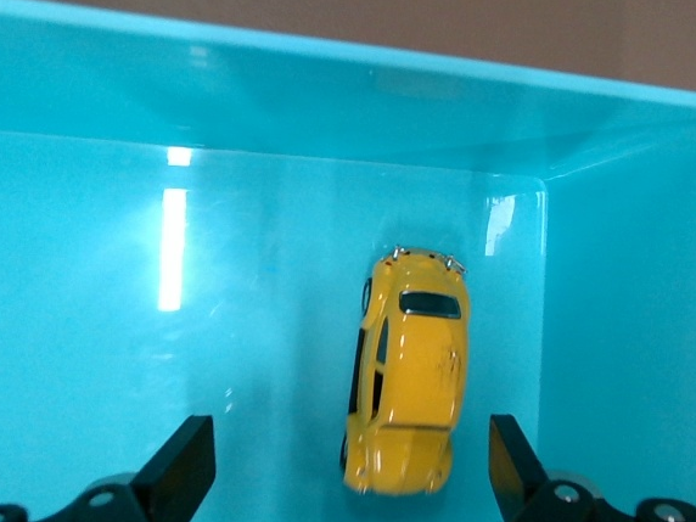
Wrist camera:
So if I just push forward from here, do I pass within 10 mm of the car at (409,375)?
No.
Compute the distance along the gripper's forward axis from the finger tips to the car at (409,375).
About 0.012 m.
